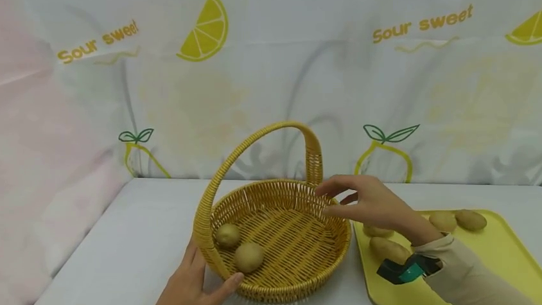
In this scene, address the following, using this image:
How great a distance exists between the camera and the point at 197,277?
415 millimetres

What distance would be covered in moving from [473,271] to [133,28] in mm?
659

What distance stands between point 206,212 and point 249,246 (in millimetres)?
188

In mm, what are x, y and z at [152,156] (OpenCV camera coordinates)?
(-268, 14, 721)

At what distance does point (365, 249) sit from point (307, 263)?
0.350 ft

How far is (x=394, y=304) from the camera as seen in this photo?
0.427m

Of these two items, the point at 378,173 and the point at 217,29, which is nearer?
the point at 217,29

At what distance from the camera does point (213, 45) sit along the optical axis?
0.545 meters

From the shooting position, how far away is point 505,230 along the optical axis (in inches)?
20.06

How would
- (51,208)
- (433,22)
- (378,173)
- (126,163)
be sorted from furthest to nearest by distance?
(126,163) > (378,173) > (51,208) > (433,22)

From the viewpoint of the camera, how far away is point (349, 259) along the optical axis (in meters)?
0.516

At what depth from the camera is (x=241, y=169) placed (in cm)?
71.6

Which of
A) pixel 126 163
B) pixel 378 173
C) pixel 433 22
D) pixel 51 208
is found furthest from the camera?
pixel 126 163

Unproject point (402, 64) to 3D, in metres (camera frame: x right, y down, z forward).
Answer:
(0.236, -0.172, 0.531)

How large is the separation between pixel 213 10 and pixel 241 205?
37.7 cm

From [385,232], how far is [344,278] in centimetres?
12.0

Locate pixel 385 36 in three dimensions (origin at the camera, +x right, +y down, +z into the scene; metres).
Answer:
(0.195, -0.217, 0.512)

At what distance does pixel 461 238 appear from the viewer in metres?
0.524

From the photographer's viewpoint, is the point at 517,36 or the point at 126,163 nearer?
the point at 517,36

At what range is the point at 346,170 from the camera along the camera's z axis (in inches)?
26.68

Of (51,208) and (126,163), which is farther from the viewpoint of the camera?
(126,163)

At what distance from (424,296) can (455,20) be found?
47.9 cm

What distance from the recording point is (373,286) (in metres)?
0.444
